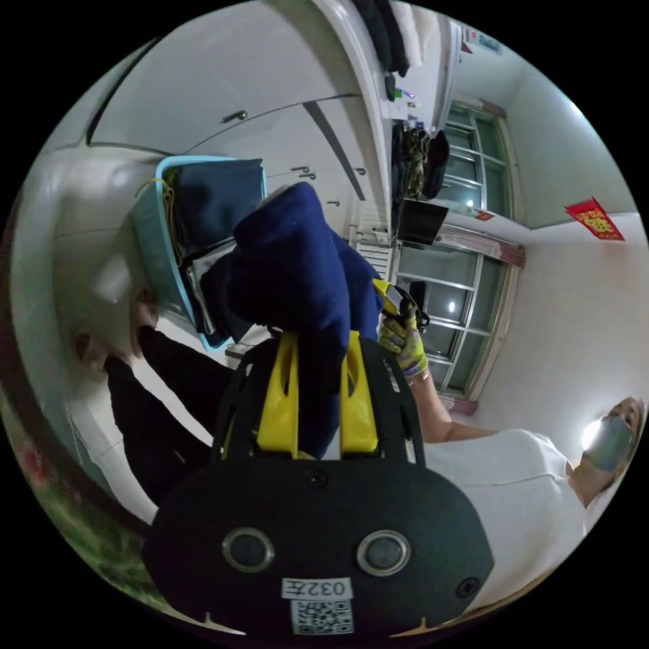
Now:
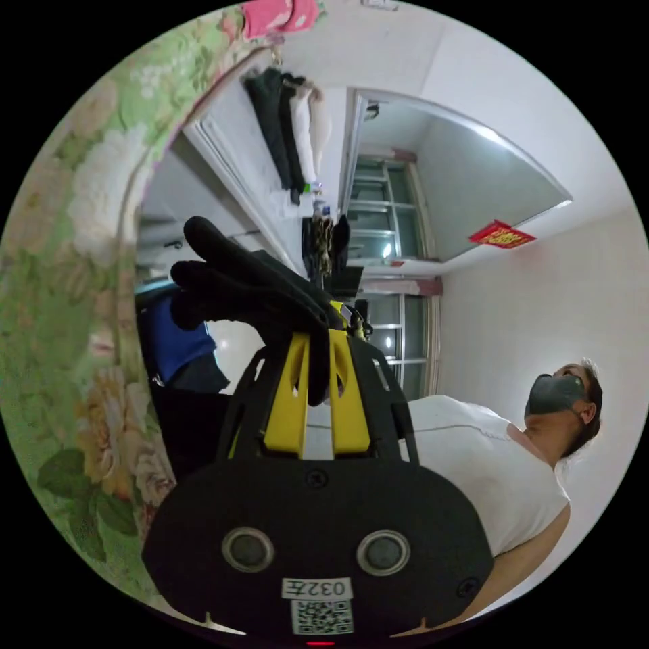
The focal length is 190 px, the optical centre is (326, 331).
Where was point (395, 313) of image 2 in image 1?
[470, 274]
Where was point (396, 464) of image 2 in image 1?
on the gripper
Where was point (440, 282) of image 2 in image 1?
[523, 252]
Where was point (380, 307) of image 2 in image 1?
[455, 263]
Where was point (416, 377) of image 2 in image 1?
[474, 351]
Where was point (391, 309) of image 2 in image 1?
[465, 268]
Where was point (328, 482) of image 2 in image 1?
on the gripper
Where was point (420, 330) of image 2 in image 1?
[491, 299]
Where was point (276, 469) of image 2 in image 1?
on the gripper
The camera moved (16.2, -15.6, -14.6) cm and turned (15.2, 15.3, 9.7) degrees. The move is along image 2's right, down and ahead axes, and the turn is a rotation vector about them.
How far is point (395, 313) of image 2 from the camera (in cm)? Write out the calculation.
In image 1: (470, 274)
Lens distortion: too large to triangulate
Depth ~ 315.7 cm
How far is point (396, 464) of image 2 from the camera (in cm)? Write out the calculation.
In image 1: it moves with the camera, so can't triangulate
Depth ~ 4.9 cm
